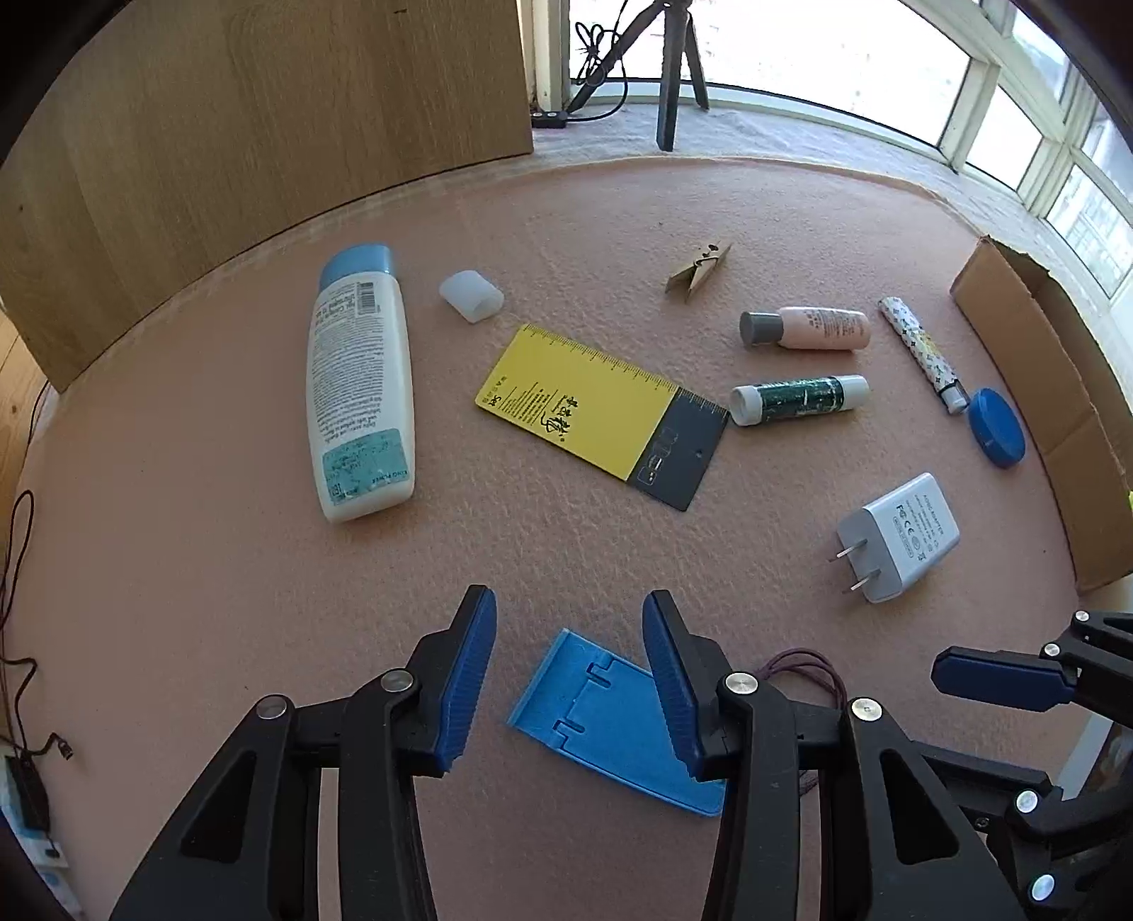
Between the clothespin and the white bottle at (360,385), which has the larger pixel column number, counting from the image's left edge: the clothespin or the white bottle at (360,385)? Return JSON.
Answer: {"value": "the clothespin"}
Which should a helper touch first if told to work through the objects from left to right in this photo, the white bottle at (360,385) or the clothespin? Return JSON.
Answer: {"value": "the white bottle"}
